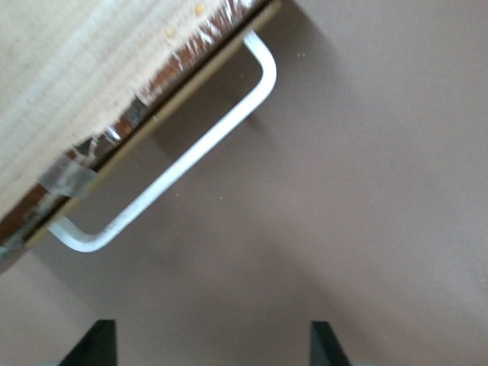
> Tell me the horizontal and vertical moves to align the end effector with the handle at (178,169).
Left: 0.9 in and up: 2.9 in
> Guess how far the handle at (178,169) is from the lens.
Approx. 8.4 in
